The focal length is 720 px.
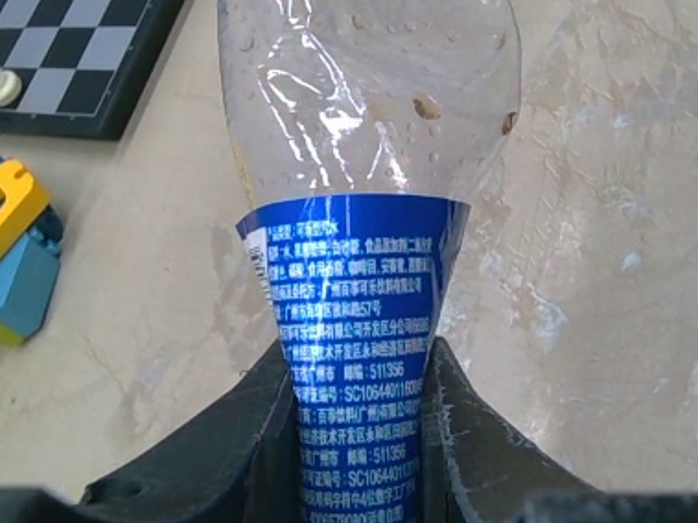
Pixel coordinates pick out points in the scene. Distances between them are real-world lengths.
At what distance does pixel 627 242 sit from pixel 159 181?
0.916ft

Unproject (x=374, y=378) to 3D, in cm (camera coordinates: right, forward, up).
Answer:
(0.4, 10.3, -1.6)

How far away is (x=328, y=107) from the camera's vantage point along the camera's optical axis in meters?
0.105

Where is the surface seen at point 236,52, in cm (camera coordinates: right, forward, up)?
(-1.8, 11.3, 3.3)

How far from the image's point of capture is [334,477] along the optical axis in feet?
0.336

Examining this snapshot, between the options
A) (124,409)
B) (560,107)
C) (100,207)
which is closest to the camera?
(560,107)

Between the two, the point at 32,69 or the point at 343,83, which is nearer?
the point at 343,83

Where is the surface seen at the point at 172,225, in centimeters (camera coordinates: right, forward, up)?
(-10.4, 43.3, 2.2)

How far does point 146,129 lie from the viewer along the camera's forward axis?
474 mm

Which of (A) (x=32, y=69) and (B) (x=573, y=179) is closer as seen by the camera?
(B) (x=573, y=179)

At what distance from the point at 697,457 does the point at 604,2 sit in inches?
9.62

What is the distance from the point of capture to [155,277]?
0.421m

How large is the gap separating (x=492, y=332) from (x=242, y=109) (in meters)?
0.242

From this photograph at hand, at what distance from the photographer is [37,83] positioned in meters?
0.502

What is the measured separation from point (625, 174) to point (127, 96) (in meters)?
0.318

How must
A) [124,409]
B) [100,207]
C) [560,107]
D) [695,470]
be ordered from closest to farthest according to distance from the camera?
[695,470] → [560,107] → [124,409] → [100,207]

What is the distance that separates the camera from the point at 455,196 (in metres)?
0.115

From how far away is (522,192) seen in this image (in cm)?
35.4

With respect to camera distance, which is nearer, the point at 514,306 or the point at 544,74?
the point at 514,306

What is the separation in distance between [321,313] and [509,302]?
245 mm

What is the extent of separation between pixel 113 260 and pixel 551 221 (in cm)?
25.8

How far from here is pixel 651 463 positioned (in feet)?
0.934

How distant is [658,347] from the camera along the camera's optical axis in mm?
301
